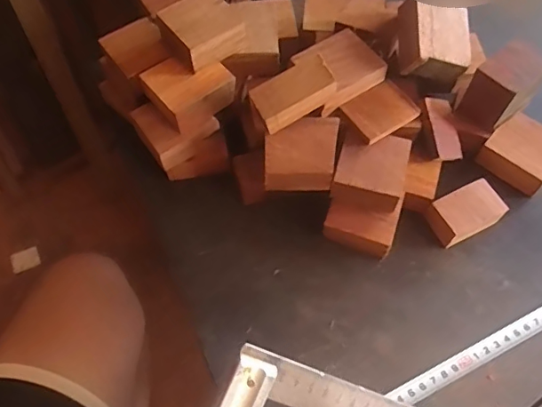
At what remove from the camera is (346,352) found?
1.276 ft

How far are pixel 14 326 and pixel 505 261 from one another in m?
0.55

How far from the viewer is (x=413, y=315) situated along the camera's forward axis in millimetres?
400

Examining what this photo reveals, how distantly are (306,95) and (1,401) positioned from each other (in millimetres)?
454

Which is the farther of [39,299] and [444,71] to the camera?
[39,299]

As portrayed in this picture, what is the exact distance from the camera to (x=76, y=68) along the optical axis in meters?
1.29

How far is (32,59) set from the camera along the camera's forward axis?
49.06 inches

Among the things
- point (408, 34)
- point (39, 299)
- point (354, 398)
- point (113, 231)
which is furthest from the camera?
point (113, 231)

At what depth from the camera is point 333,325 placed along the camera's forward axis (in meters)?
0.40

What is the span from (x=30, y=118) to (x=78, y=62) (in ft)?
0.79

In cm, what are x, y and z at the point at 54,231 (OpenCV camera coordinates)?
(-62.0, 8.0, 142.8)

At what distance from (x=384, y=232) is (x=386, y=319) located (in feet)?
0.23

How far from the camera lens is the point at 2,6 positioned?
1.09 meters

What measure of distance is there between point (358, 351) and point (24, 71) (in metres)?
1.22

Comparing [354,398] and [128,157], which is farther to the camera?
[128,157]

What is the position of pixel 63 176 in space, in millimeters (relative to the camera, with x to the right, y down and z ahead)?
(-609, -80, 1463)

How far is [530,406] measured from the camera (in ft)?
1.22

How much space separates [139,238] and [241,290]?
103.4 cm

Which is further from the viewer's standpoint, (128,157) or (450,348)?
(128,157)

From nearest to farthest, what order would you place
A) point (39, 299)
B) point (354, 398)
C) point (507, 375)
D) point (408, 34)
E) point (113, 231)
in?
1. point (354, 398)
2. point (507, 375)
3. point (408, 34)
4. point (39, 299)
5. point (113, 231)

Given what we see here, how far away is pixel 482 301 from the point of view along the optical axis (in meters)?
0.41

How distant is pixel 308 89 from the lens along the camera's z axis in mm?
375

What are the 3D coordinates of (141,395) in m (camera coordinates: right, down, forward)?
(-0.173, 0.258, 0.668)
